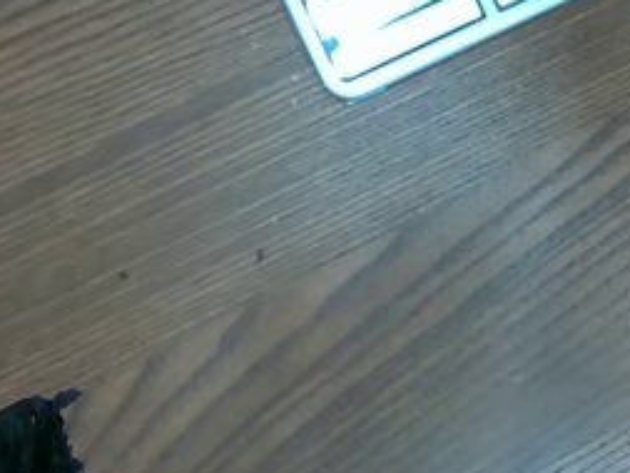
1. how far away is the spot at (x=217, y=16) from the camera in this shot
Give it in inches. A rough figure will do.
approx. 14 inches
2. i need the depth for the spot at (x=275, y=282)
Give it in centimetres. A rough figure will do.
approx. 36 centimetres
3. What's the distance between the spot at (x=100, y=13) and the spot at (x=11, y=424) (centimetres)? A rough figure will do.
approx. 30 centimetres
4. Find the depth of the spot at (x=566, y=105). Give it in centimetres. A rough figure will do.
approx. 34 centimetres
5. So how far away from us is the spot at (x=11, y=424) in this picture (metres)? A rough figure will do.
approx. 0.09 metres
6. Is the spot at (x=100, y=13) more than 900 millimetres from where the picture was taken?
nope
